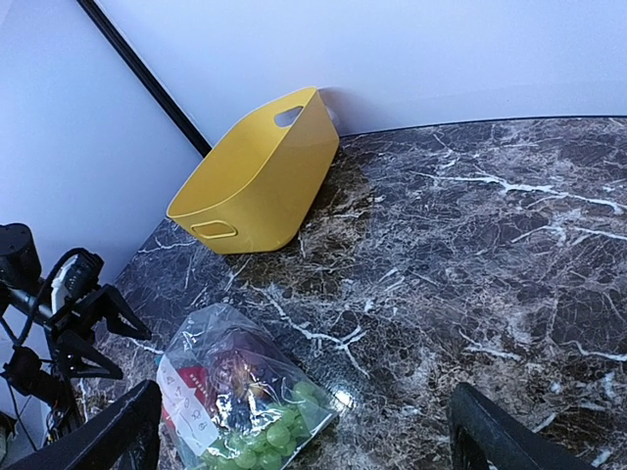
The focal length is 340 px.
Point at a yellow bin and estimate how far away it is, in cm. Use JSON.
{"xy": [245, 201], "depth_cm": 40.6}
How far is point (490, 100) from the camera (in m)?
0.429
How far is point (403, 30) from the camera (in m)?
0.416
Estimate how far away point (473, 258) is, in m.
0.301
